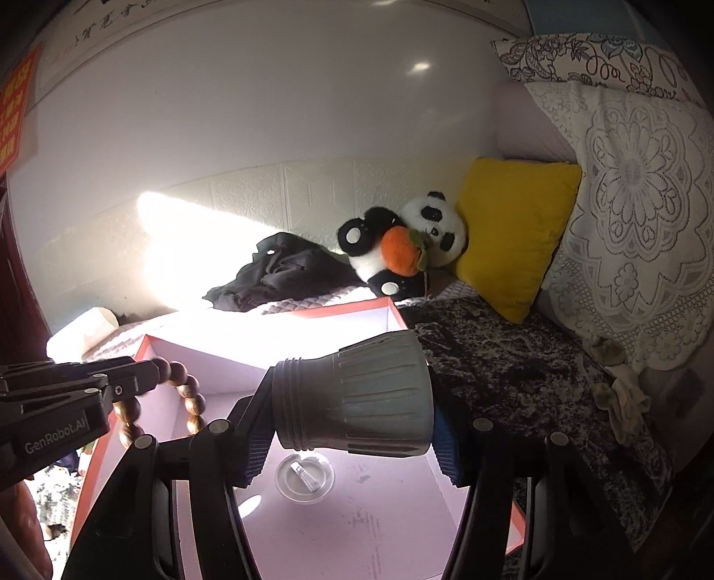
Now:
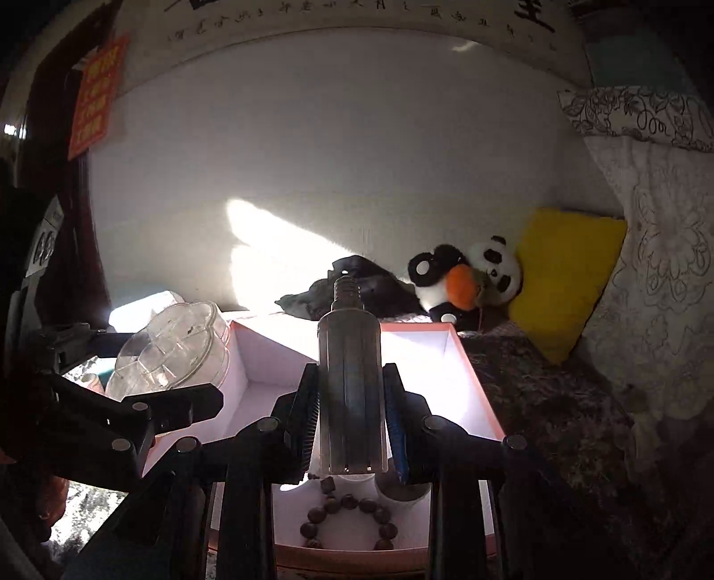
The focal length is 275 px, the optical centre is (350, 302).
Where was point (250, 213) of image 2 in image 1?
[163, 203]
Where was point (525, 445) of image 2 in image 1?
on the gripper
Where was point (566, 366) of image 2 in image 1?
[529, 323]
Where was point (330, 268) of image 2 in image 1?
[255, 250]
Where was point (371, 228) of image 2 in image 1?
[294, 199]
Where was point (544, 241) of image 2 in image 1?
[488, 192]
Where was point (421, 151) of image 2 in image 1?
[342, 110]
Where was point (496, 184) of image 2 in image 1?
[429, 137]
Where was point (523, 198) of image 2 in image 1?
[460, 150]
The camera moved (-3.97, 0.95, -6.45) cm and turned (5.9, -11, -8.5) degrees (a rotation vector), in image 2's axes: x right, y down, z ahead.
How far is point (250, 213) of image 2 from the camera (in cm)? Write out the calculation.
Match in image 1: (163, 203)
Lens distortion: too large to triangulate
Depth by eye ≈ 73.2 cm
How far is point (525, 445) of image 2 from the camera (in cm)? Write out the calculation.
Match in image 1: it moves with the camera, so can't triangulate
Depth by eye ≈ 6.3 cm
